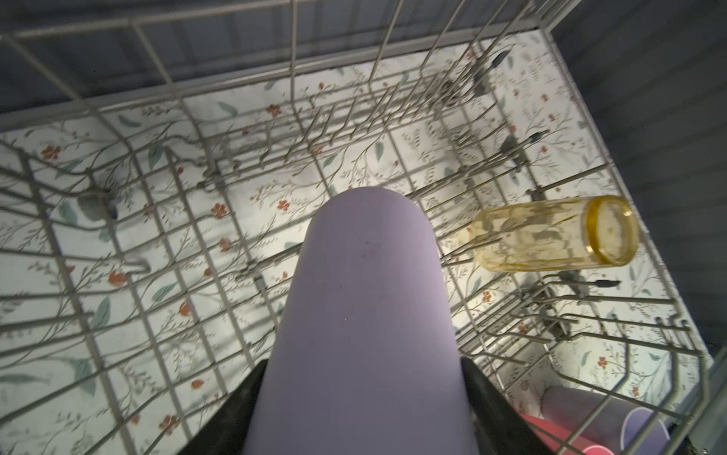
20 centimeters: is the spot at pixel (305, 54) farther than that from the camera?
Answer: Yes
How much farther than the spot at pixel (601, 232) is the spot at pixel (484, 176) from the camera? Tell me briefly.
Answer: Something like 20.1 centimeters.
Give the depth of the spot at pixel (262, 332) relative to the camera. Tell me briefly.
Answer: The camera is 29.1 centimeters from the spot at pixel (262, 332).
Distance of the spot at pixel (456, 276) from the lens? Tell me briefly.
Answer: Close to 36.8 centimeters.
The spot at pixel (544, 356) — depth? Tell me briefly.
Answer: The camera is 35.3 centimeters from the spot at pixel (544, 356).
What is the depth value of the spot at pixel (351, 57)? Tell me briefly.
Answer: Depth: 39.3 centimeters.
